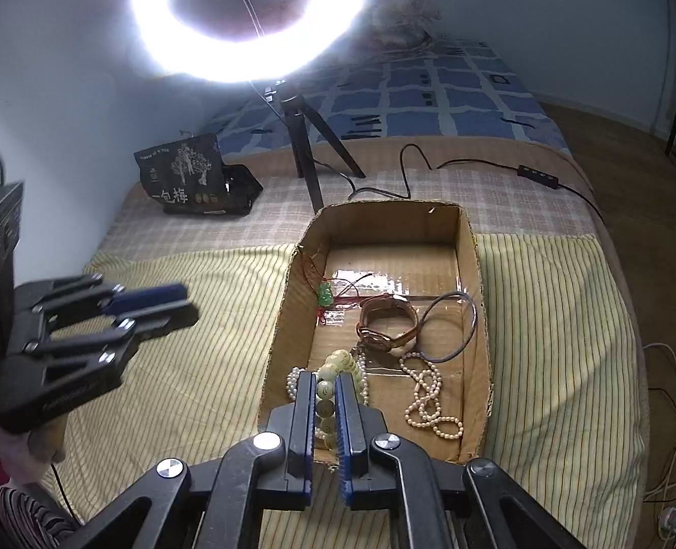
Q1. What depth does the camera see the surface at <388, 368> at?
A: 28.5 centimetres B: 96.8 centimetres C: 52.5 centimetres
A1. A: 28.5 centimetres

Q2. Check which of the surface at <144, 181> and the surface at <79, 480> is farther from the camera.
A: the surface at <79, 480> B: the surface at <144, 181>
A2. B: the surface at <144, 181>

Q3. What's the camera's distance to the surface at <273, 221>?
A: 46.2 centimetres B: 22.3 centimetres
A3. A: 46.2 centimetres

